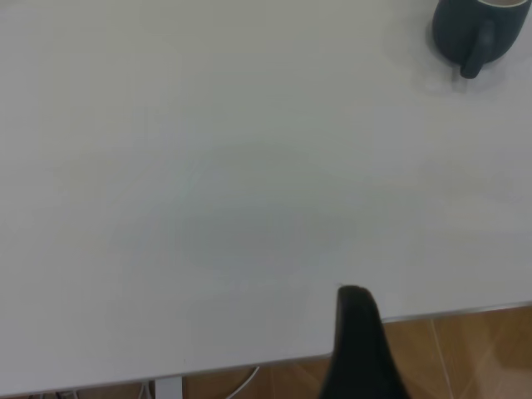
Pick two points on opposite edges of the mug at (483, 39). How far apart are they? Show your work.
Physical size: about 7.8 cm
Endpoints: (434, 39), (515, 39)
Size in the image = 515 - 434 = 81 px
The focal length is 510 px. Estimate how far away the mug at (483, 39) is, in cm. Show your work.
Depth = focal length * physical size / size in the image = 510 * 7.8 / 81 = 49.1 cm
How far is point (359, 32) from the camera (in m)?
0.573
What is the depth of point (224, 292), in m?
0.454
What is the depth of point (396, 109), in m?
0.530
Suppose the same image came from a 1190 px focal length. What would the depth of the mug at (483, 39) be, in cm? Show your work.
Depth = focal length * physical size / size in the image = 1190 * 7.8 / 81 = 114.6 cm
